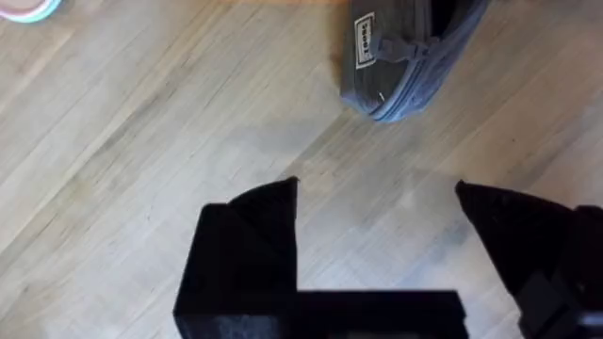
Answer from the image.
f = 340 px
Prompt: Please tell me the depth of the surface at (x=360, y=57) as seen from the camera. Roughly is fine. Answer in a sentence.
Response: In this image, the depth of the surface at (x=360, y=57) is roughly 28 centimetres.

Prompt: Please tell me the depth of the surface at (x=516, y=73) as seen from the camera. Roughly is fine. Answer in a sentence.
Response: In this image, the depth of the surface at (x=516, y=73) is roughly 30 centimetres.

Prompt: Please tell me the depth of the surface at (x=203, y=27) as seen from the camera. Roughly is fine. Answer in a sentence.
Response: In this image, the depth of the surface at (x=203, y=27) is roughly 31 centimetres.

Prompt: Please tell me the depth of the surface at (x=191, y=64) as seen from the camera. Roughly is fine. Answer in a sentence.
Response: In this image, the depth of the surface at (x=191, y=64) is roughly 32 centimetres.

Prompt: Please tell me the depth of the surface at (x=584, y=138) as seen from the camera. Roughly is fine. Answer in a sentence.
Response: In this image, the depth of the surface at (x=584, y=138) is roughly 30 centimetres.

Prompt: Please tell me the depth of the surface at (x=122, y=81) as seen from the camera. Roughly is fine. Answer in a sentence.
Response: In this image, the depth of the surface at (x=122, y=81) is roughly 32 centimetres.

